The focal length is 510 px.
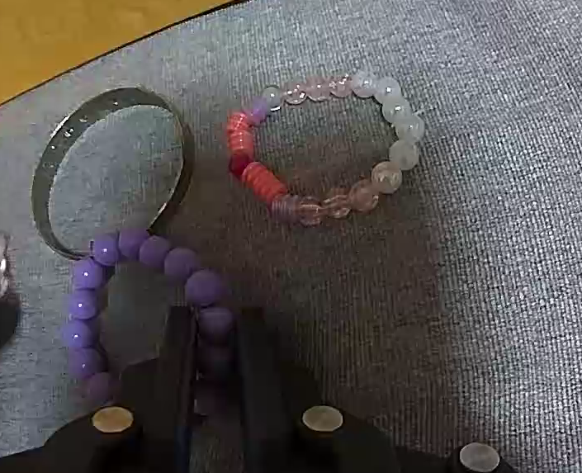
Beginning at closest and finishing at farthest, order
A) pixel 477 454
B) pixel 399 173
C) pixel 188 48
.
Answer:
1. pixel 477 454
2. pixel 399 173
3. pixel 188 48

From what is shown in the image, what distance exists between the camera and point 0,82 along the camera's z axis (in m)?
0.186

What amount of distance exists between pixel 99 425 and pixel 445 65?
127 mm

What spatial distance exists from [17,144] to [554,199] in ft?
0.640

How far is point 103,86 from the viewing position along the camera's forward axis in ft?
0.591

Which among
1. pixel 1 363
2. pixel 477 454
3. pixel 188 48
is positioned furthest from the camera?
pixel 188 48

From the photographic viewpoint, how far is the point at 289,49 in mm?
159

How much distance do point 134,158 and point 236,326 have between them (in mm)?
75

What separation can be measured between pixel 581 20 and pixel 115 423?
0.159 m

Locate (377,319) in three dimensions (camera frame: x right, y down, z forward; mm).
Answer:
(21, 20, 120)

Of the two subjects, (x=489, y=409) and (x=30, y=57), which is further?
(x=30, y=57)

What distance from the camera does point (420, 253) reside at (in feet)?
0.402

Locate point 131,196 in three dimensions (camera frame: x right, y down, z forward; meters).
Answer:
(-0.051, -0.013, 0.156)

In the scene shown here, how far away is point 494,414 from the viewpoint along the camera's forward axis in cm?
10.5

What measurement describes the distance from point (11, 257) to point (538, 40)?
7.53 inches

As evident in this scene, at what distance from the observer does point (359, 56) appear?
0.489ft

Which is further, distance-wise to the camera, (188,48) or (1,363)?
(188,48)

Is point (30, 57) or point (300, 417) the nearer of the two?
point (300, 417)

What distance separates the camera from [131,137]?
0.542ft

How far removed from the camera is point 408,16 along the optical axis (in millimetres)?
148

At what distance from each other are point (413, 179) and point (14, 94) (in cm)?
17.5

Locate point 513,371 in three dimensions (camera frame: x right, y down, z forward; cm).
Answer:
(5.2, 3.2, 10.7)

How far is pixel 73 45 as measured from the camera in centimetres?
17.5
